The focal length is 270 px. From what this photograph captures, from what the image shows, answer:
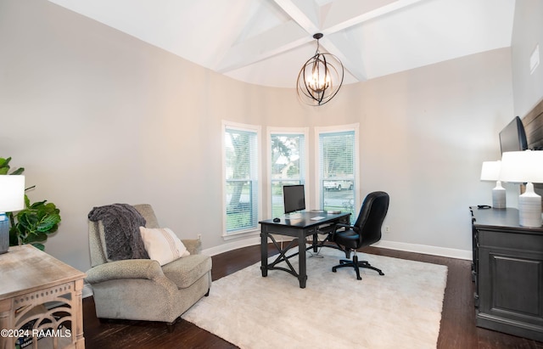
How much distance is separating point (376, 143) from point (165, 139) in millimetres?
3527

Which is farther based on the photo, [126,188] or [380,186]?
[380,186]

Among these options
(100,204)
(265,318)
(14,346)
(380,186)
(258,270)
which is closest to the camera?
(14,346)

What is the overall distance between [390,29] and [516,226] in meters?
3.20

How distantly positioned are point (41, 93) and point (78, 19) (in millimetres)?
939

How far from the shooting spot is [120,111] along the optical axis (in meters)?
3.24

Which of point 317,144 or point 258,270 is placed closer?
point 258,270

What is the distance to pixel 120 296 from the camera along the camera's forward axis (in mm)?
2289

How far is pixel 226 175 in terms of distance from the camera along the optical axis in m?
4.71

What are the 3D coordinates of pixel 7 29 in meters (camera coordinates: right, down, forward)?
(-2.44, -1.34, 2.45)

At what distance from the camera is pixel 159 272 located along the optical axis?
2.20 metres

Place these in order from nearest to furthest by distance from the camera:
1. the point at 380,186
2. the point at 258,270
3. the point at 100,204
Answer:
the point at 100,204, the point at 258,270, the point at 380,186

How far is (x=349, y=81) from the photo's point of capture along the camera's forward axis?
4961 mm

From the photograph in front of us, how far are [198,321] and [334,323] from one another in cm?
119

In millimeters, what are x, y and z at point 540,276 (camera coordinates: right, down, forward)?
(2015, 764, 1995)

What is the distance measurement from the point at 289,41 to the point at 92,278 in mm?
3483

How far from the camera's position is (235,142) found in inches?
192

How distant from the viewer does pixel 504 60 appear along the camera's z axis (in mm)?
3754

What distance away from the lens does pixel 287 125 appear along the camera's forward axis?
5.27 meters

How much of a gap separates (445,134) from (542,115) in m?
2.00

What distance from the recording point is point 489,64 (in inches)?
151

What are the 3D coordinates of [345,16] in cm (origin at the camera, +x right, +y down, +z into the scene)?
(85, -181, 304)
